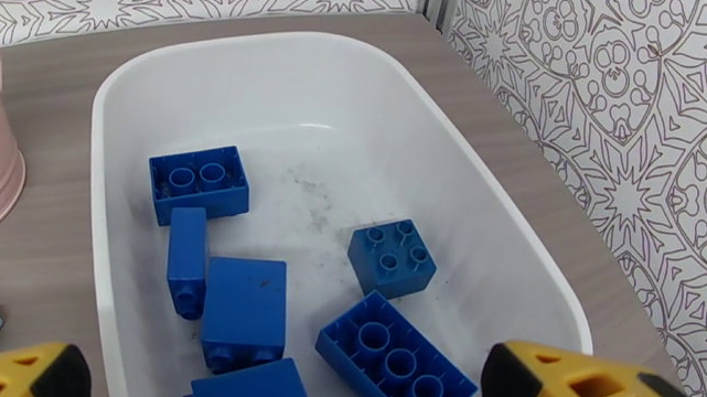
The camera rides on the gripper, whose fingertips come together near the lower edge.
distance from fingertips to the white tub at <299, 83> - 203 mm
